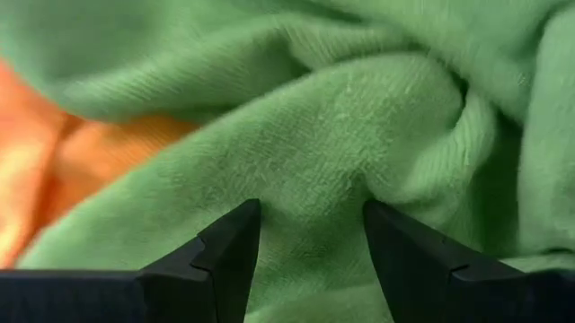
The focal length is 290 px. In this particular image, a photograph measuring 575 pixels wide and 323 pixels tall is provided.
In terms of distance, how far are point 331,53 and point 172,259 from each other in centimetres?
8.0

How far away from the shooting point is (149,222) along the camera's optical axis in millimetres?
104

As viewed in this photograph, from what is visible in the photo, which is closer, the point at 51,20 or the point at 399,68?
the point at 399,68

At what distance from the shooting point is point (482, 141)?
8.9 centimetres

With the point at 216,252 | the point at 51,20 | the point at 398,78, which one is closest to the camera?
the point at 216,252

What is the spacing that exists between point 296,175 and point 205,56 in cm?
5.2

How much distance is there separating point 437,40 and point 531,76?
0.03m

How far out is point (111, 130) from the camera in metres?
0.11

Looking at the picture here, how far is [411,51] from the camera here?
97 millimetres

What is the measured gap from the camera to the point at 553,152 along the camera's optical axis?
80mm

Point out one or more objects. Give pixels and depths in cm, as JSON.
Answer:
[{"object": "orange cloth", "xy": [37, 179], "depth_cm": 11.6}]

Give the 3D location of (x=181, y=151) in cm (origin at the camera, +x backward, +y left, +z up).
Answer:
(-9.8, 3.6, 0.4)

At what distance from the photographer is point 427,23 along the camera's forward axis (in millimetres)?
90

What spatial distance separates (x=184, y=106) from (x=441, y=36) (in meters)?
0.09

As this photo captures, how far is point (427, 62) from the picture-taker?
3.63 inches

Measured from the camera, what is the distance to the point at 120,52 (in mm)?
116

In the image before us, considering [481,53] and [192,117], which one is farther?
[192,117]

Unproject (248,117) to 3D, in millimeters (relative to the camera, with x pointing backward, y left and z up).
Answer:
(-94, 13, 15)
